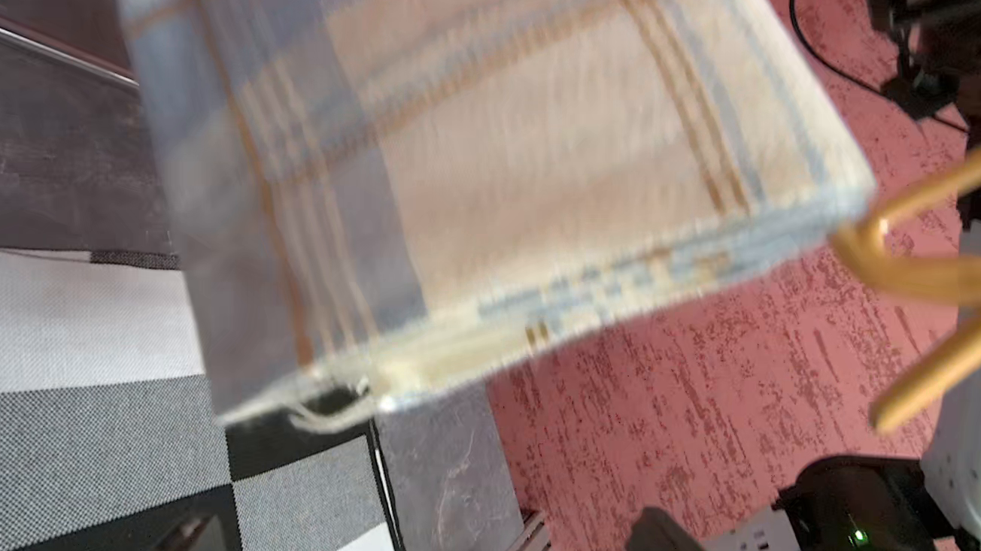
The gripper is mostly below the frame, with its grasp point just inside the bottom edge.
### Hey, is the scarf at 449,114 within 19 centimeters of your fingertips right now? (Y/N)
Y

